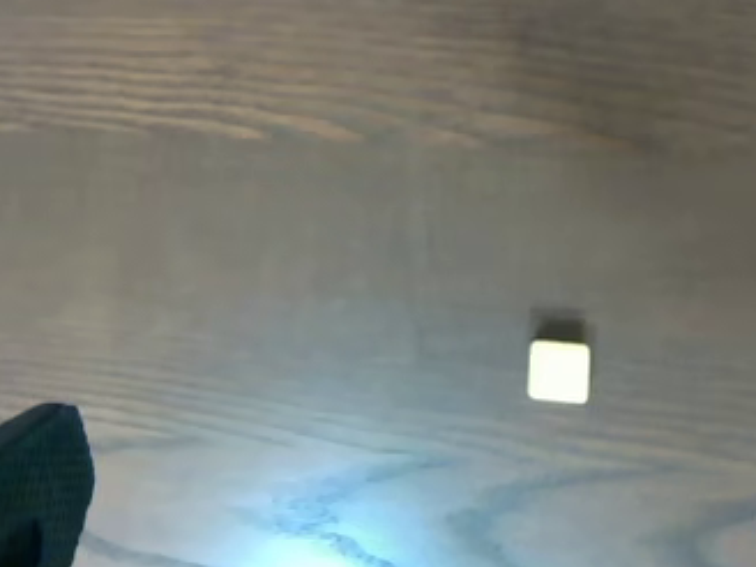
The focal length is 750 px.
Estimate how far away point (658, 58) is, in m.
0.460
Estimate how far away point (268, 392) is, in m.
0.432
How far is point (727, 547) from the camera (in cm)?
39.4
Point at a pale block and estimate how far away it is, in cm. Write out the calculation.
Position in the image: (561, 360)
Edge pixels: (528, 371), (588, 371)
Apparent span = 588 - 528 = 60 px
Physical span ≈ 3.1 cm
Depth = focal length · physical span / apparent span = 750 · 3.1 / 60 = 38.8 cm
